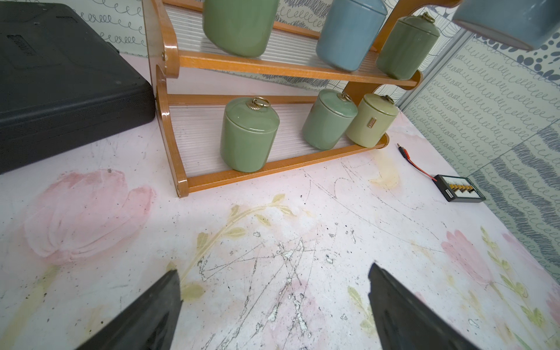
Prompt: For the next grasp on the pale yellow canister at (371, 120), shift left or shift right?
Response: right

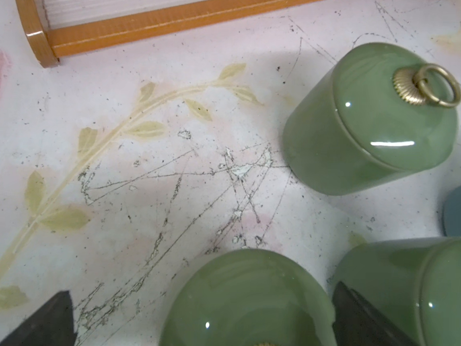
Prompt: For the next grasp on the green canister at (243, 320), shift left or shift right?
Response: right

